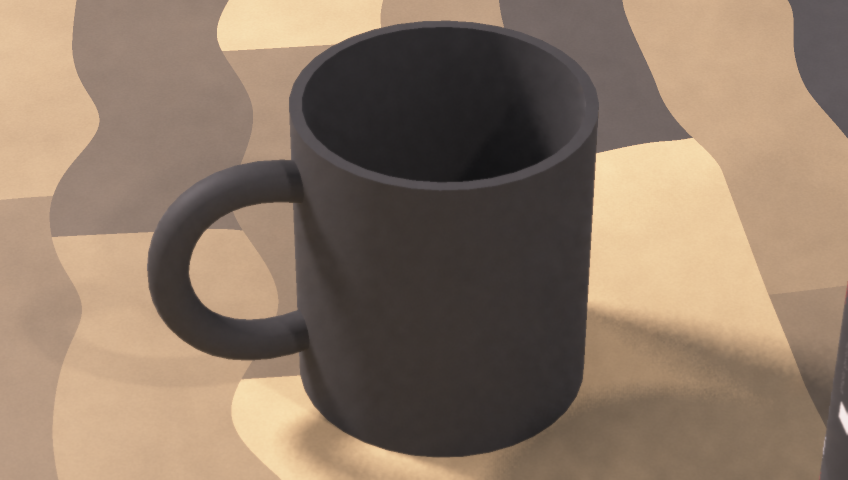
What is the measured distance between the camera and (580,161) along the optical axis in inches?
20.03

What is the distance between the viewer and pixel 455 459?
539 millimetres

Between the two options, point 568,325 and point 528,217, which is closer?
point 528,217

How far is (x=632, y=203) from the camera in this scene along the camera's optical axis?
24.54 inches

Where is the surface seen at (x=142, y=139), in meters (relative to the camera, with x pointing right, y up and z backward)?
(-0.081, 0.029, -0.649)

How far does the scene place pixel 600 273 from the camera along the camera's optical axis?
1.961 ft

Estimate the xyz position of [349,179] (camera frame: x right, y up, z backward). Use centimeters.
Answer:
(-1.7, 1.3, -49.9)

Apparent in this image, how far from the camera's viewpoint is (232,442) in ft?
1.78

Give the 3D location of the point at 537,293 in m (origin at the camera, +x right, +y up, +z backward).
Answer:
(0.026, -0.012, -0.518)

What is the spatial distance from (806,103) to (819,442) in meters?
0.15

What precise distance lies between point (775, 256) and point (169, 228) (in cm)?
17.8

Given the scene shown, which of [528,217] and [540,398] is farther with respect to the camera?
[540,398]

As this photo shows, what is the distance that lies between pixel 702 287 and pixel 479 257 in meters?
0.11

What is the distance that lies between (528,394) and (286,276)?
3.57 inches

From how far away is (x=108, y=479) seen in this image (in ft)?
1.75

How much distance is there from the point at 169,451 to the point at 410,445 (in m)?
0.06

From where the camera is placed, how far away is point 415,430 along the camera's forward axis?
0.54 meters

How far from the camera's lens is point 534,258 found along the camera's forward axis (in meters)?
0.51

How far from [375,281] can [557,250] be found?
0.140 feet

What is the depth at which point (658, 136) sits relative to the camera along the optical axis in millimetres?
650

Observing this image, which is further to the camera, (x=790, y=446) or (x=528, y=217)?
(x=790, y=446)
